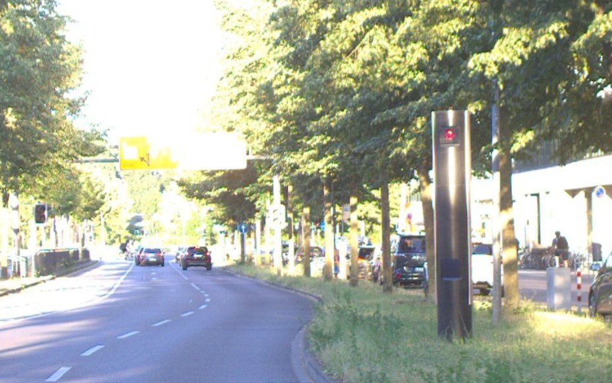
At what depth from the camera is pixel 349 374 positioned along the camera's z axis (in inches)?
987

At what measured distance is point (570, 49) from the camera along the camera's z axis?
86.3ft

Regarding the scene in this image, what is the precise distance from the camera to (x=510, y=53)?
31969 millimetres

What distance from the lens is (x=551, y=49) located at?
2670cm

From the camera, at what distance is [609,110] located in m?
29.6

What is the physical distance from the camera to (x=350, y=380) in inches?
962

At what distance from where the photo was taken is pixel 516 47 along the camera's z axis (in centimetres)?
3216
